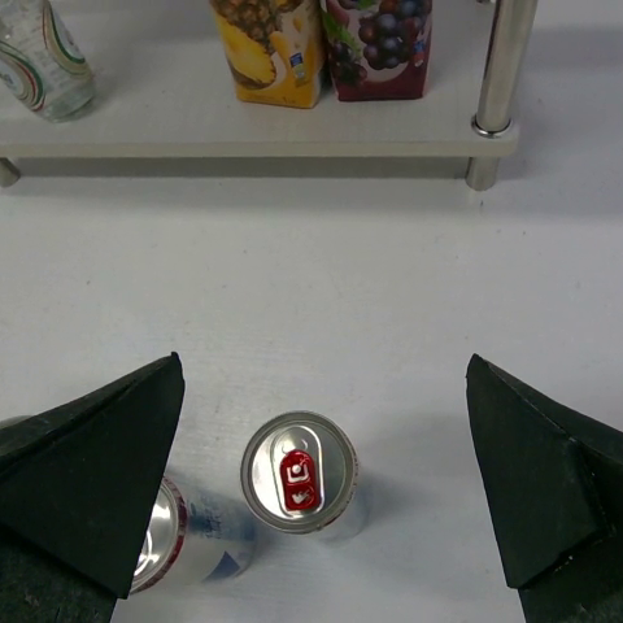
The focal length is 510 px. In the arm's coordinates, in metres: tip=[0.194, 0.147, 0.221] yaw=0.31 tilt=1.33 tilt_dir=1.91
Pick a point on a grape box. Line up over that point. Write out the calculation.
Grape box: at (377, 38)
Going straight down, the gripper lands at: (377, 478)
Error right in the picture ≈ 0.016 m
Error up in the picture ≈ 0.274 m
Picture right, in the arm's axes = (cos(yaw), sin(yaw)) = (cos(0.31), sin(0.31)) = (0.952, 0.305)
Picture up, in the arm's axes = (-sin(yaw), cos(yaw)) = (-0.305, 0.952)
Move = error right · picture right + error up · picture up = 0.016 · (0.952, 0.305) + 0.274 · (-0.305, 0.952) = (-0.068, 0.266) m
Goal = tip + move = (0.194, 0.147) + (-0.068, 0.266) = (0.126, 0.413) m
Distance to move = √((-0.068)² + 0.266²) = 0.275 m
Lined up already (within 0.02 m)? 0.275 ≥ 0.02, so no
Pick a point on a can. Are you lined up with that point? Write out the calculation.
Can: at (299, 467)
Going straight down, the gripper lands at: (377, 478)
Error right in the picture ≈ -0.024 m
Error up in the picture ≈ -0.013 m (measured in the arm's xy plane; from this camera angle, the point appears above the landing spot)
Picture right, in the arm's axes = (cos(yaw), sin(yaw)) = (cos(0.31), sin(0.31)) = (0.952, 0.305)
Picture up, in the arm's axes = (-sin(yaw), cos(yaw)) = (-0.305, 0.952)
Move = error right · picture right + error up · picture up = -0.024 · (0.952, 0.305) + (-0.013) · (-0.305, 0.952) = (-0.019, -0.020) m
Goal = tip + move = (0.194, 0.147) + (-0.019, -0.020) = (0.175, 0.127) m
Distance to move = √((-0.019)² + (-0.020)²) = 0.028 m
Lined up (within 0.02 m)? 0.028 ≥ 0.02, so no
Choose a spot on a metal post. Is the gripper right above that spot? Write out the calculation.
Metal post: at (495, 110)
Going straight down, the gripper lands at: (377, 478)
Error right in the picture ≈ 0.096 m
Error up in the picture ≈ 0.238 m
Picture right, in the arm's axes = (cos(yaw), sin(yaw)) = (cos(0.31), sin(0.31)) = (0.952, 0.305)
Picture up, in the arm's axes = (-sin(yaw), cos(yaw)) = (-0.305, 0.952)
Move = error right · picture right + error up · picture up = 0.096 · (0.952, 0.305) + 0.238 · (-0.305, 0.952) = (0.019, 0.256) m
Goal = tip + move = (0.194, 0.147) + (0.019, 0.256) = (0.213, 0.403) m
Distance to move = √(0.019² + 0.256²) = 0.257 m
Lined up (within 0.02 m)? 0.257 ≥ 0.02, so no
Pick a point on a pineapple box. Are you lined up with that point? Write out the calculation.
Pineapple box: at (273, 42)
Going straight down, the gripper lands at: (377, 478)
Error right in the picture ≈ -0.057 m
Error up in the picture ≈ 0.275 m
Picture right, in the arm's axes = (cos(yaw), sin(yaw)) = (cos(0.31), sin(0.31)) = (0.952, 0.305)
Picture up, in the arm's axes = (-sin(yaw), cos(yaw)) = (-0.305, 0.952)
Move = error right · picture right + error up · picture up = -0.057 · (0.952, 0.305) + 0.275 · (-0.305, 0.952) = (-0.138, 0.244) m
Goal = tip + move = (0.194, 0.147) + (-0.138, 0.244) = (0.056, 0.391) m
Distance to move = √((-0.138)² + 0.244²) = 0.280 m
Lined up (within 0.02 m)? 0.280 ≥ 0.02, so no
